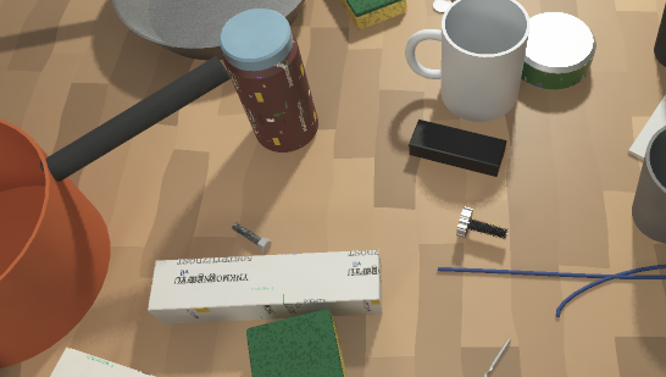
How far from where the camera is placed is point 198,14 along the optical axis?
779 millimetres

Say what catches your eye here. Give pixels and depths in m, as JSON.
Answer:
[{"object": "mug", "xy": [471, 73], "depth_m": 0.590}, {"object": "bolt", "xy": [254, 238], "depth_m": 0.605}, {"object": "block", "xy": [458, 148], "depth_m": 0.610}]

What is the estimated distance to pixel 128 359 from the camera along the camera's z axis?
57.1 cm

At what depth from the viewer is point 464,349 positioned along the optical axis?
0.529m

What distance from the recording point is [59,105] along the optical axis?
2.424ft

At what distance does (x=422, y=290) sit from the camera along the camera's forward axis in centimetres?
56.2

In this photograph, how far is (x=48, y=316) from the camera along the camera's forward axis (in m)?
0.560

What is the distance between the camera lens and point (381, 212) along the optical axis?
610 mm
